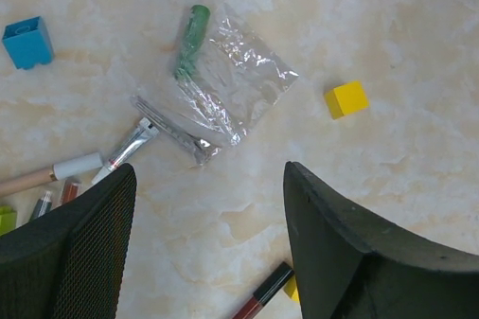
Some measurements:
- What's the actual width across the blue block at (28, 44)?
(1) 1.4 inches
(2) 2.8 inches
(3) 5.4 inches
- 1
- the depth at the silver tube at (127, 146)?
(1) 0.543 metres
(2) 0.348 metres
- 2
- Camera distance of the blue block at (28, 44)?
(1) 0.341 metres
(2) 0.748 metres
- 1
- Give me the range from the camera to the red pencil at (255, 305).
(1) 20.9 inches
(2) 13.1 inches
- 2
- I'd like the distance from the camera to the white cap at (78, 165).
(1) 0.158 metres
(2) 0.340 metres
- 2
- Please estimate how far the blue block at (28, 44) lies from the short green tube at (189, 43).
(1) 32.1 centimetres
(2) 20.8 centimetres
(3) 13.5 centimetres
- 3
